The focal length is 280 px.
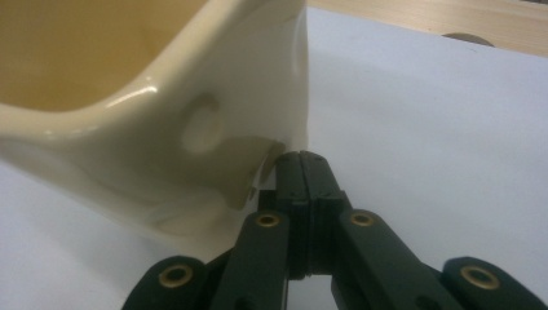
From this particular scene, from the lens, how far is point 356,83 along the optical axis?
184 millimetres

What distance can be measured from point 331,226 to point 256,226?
2.2cm

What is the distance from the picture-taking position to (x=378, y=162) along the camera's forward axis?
0.502ft

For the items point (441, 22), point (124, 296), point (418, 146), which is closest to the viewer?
point (124, 296)

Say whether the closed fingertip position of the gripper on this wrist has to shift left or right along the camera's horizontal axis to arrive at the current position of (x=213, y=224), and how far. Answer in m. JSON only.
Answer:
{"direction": "left", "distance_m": 0.032}

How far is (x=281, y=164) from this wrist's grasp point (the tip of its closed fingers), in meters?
0.016

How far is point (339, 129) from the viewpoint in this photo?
0.547 ft

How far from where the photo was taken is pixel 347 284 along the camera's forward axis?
6.6 cm

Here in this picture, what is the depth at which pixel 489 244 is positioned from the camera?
0.414 ft

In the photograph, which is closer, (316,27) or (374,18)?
(316,27)

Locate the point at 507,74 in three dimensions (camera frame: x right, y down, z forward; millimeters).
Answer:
(148, -52, 175)

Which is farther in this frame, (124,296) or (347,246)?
(124,296)

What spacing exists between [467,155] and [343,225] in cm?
12.2

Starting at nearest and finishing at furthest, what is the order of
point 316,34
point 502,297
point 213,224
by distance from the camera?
point 502,297, point 213,224, point 316,34

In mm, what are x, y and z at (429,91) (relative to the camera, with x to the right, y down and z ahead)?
(98, -41, 175)

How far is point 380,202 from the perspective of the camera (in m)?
0.142

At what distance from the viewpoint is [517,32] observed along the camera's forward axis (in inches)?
8.70

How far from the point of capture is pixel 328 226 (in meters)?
0.076

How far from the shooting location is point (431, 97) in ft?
0.564

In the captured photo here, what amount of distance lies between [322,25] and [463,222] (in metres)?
0.168

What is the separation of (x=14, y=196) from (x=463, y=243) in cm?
24.4

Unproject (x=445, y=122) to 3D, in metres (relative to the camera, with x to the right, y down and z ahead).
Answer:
(0.100, -0.020, 0.162)

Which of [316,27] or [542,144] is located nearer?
[542,144]

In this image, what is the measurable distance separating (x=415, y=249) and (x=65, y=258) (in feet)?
0.569

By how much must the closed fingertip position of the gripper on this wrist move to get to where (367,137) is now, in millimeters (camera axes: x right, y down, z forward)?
(46, -19, 50)

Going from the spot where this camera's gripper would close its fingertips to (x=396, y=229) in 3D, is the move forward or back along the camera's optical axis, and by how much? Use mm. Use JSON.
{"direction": "forward", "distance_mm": 22}
